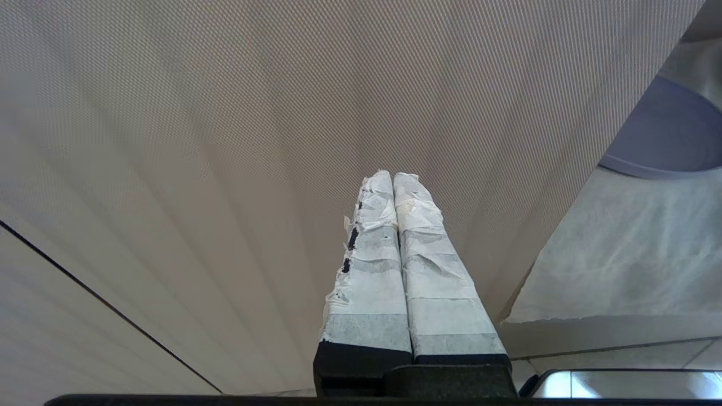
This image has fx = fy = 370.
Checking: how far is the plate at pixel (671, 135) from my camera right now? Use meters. 0.409
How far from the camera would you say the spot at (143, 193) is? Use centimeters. 24.4
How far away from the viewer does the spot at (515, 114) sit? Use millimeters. 217
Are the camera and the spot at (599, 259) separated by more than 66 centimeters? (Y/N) N
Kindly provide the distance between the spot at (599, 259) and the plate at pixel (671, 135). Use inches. 6.5
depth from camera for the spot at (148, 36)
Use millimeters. 167
